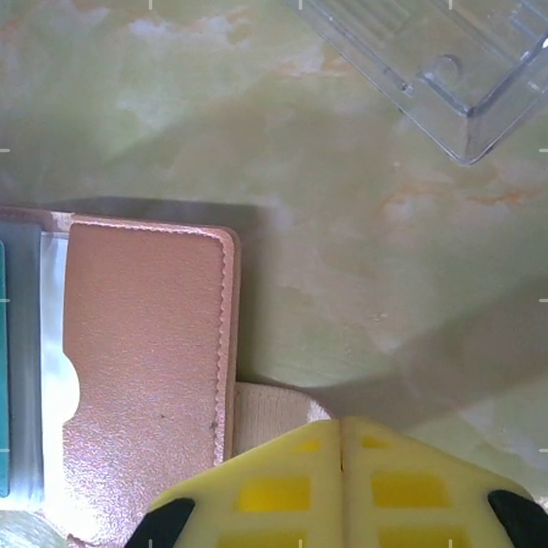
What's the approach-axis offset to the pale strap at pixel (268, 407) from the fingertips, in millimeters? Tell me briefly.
That'd be 31 mm.
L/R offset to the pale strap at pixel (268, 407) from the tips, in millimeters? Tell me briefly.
Just about 19 mm left.
